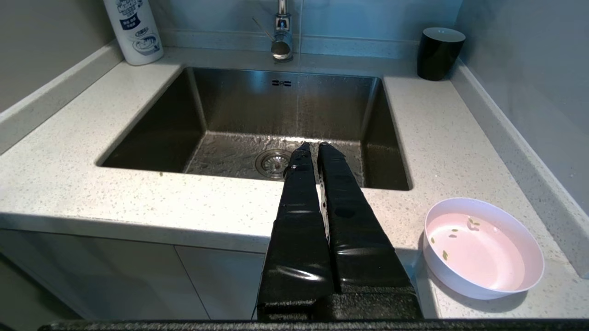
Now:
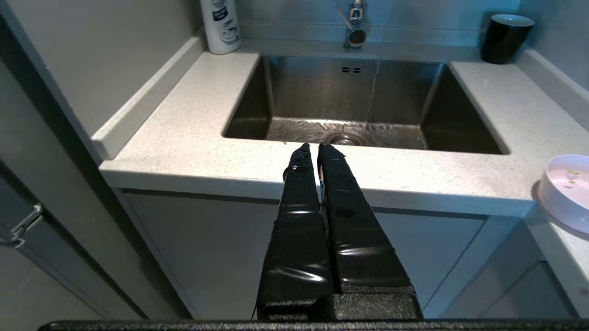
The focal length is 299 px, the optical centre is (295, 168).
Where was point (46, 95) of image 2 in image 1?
out of view
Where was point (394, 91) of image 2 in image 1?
[329, 106]
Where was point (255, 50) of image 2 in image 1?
[177, 61]
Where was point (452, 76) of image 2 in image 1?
[383, 92]
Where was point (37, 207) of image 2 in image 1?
out of view
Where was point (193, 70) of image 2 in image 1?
[98, 84]
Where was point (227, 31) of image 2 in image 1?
[142, 40]
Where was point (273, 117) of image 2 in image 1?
[206, 132]
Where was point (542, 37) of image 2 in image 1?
[474, 54]
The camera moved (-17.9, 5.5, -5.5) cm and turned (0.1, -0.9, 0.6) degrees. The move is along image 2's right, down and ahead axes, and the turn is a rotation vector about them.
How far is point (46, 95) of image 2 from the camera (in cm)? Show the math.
Match in image 1: out of view, so can't triangulate
Depth ~ 45.6 cm
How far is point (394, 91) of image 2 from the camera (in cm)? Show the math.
Match in image 1: (329, 106)
Lens distortion: small
Corrected for the turn = (329, 106) rotated by (-0.1, 0.9, -0.6) degrees = (333, 106)
Shift in x = 333 - 394 = -61 px
Pixels from centre = 333 - 295 = 38 px
Depth = (focal length * move right - pixels from centre * move ahead) / shift = (299 * (-17.9) - 38 * (-5.5)) / (-61) = (-5352.1 - (-209)) / (-61) = -5143.1 / (-61) = 84.3 cm
